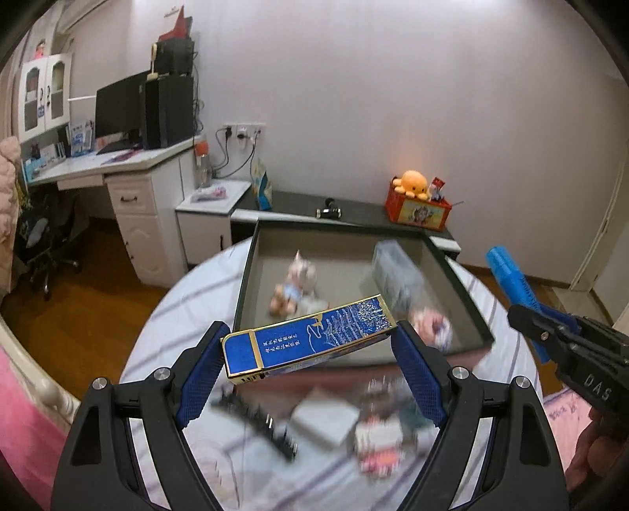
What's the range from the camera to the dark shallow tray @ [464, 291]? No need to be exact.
Estimated at 27 centimetres.

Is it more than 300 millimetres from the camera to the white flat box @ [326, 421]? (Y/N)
N

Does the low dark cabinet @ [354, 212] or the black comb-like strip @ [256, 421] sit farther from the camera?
The low dark cabinet lies farther out.

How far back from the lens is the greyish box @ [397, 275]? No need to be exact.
That's 28 centimetres.

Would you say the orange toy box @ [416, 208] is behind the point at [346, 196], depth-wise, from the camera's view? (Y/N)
N

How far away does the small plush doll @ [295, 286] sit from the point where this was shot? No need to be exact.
Its depth is about 28 centimetres.

